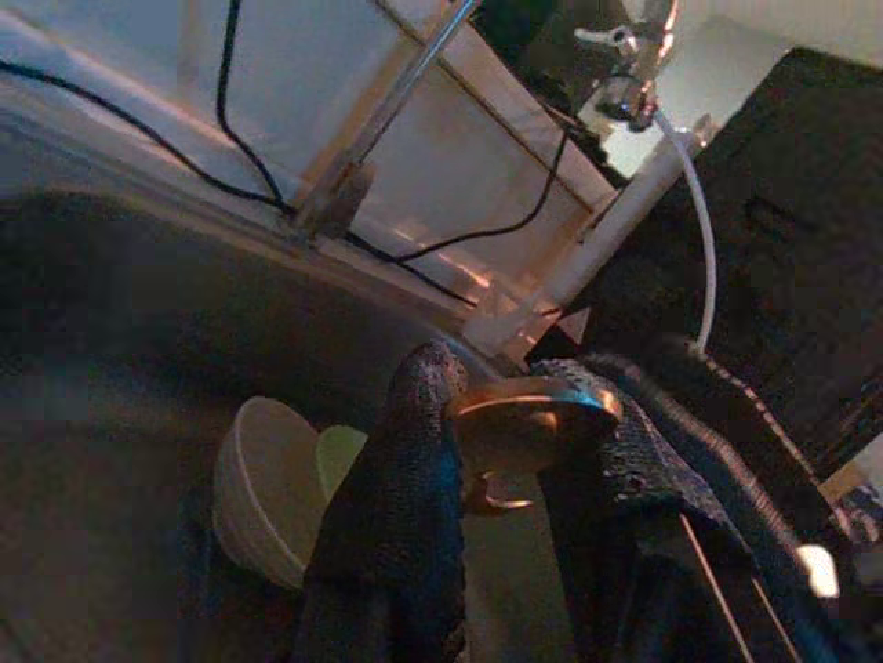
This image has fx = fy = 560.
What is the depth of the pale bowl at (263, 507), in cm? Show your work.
True size ≈ 12.5 cm
Opposite edges: (247, 566), (292, 410)
Size in the image = √((292 − 247)² + (566 − 410)²) = 162 px
Distance = focal length × true size / size in the image = 560 × 12.5 / 162 = 43.2 cm
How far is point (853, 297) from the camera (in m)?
0.451
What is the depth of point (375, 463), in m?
0.071
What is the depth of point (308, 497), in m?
0.424
